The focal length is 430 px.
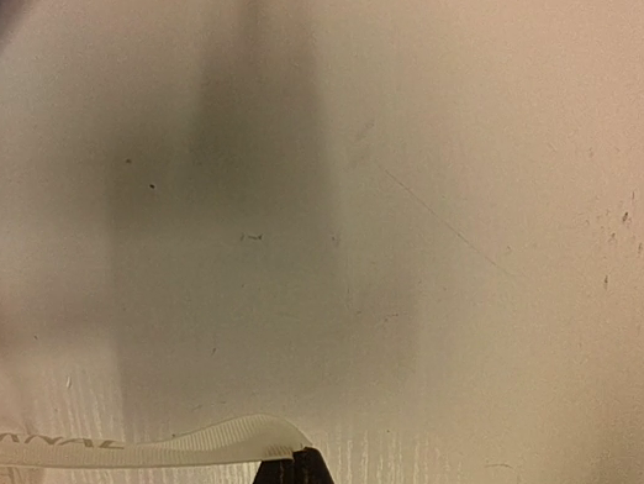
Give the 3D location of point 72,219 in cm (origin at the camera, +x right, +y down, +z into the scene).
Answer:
(-9.0, -0.9, 13.6)

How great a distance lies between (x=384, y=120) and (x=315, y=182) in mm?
36

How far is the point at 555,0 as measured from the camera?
170 millimetres

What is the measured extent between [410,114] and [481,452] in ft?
0.457

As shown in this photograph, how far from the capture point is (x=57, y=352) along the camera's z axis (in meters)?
0.133

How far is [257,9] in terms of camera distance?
149 millimetres

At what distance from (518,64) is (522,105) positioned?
20mm

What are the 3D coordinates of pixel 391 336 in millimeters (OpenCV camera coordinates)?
(25, 34, 150)

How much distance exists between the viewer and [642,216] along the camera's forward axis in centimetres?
17.1

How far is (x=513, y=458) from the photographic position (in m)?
0.156

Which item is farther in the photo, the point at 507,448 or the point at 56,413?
the point at 507,448

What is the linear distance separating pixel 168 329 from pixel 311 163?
7.7 cm

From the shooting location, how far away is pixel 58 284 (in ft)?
0.440

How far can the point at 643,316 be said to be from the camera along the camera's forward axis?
16.9 cm

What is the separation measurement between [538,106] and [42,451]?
0.252 meters

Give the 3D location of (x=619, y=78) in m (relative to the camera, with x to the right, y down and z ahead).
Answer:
(0.156, -0.085, 0.174)

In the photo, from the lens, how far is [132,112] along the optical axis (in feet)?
0.461

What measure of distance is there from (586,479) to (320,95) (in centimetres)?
21.8

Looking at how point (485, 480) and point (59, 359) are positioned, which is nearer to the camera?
point (59, 359)

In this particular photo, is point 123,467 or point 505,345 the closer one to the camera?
point 123,467

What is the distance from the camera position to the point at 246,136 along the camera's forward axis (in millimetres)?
146
